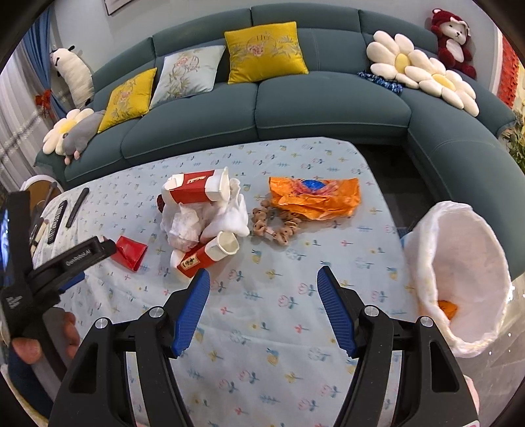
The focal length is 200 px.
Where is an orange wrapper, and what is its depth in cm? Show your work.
Pixel: (340, 196)
Edge pixels: (271, 198), (360, 199)
Apparent span = √((360 - 271)² + (199 - 198)²) = 89 px
Actual span ≈ 13.5 cm
Distance from the camera = focal length · actual span / apparent span = 200 · 13.5 / 89 = 30.3 cm
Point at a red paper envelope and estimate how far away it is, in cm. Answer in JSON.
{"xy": [130, 251], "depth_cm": 30.8}
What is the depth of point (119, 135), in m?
0.840
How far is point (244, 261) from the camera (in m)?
0.281
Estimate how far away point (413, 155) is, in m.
0.689
